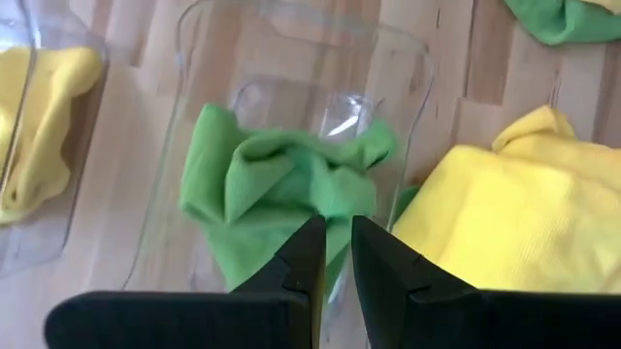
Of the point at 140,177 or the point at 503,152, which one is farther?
the point at 140,177

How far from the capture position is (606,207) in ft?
0.702

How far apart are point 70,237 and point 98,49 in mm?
186

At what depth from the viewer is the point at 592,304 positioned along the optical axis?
3.5 cm

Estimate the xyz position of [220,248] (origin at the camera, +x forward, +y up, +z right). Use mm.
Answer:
(277, -63, -81)

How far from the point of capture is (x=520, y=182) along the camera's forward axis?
0.767 feet

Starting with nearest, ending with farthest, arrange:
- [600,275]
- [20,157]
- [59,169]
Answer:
[600,275]
[20,157]
[59,169]

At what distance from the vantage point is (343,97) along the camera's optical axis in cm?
30.2

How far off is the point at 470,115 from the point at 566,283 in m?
0.158

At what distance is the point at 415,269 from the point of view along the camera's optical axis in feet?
0.219

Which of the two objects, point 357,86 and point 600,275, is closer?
point 600,275

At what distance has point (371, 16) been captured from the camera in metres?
0.306

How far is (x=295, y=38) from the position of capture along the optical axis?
30.7 centimetres

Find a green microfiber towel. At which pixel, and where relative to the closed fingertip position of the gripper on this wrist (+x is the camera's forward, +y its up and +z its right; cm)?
(291, 184), offset (13.0, 1.4, -2.6)

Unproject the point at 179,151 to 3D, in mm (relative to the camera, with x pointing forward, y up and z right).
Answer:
(302, 25, -128)

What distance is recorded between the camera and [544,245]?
215 mm

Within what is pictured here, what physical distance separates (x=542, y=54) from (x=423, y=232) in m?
0.216

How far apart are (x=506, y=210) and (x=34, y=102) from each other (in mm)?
384
